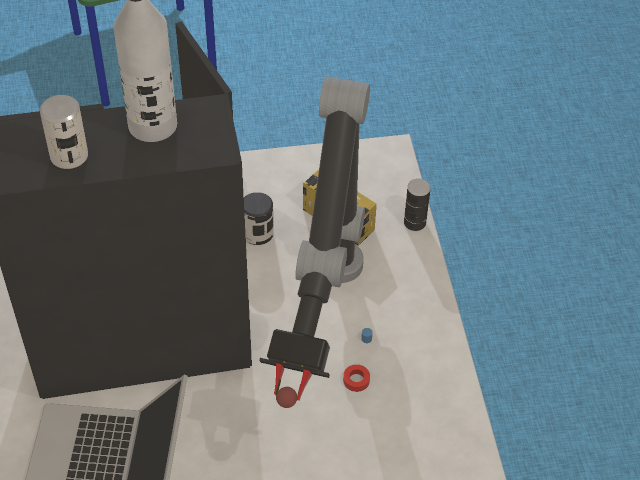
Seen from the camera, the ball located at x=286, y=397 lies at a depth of 229 centimeters.
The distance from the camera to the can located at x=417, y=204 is 284 centimeters.
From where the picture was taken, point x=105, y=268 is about 232 centimeters away.
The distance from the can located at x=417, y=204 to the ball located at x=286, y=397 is 73 centimeters.
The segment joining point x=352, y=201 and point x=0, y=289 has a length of 83 centimeters.
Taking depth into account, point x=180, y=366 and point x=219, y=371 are 9 centimeters apart.
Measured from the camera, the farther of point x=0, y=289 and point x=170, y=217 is point x=0, y=289.
